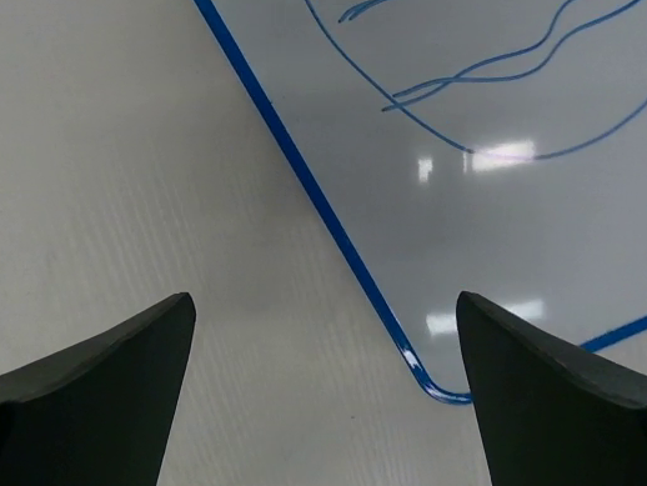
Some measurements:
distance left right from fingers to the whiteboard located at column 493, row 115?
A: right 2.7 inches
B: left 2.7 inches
A
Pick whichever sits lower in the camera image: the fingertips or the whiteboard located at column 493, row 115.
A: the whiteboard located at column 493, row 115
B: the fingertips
B
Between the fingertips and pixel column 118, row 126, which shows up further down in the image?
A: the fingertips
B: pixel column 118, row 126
A
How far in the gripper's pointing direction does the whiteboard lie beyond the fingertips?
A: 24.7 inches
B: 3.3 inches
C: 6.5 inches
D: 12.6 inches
B
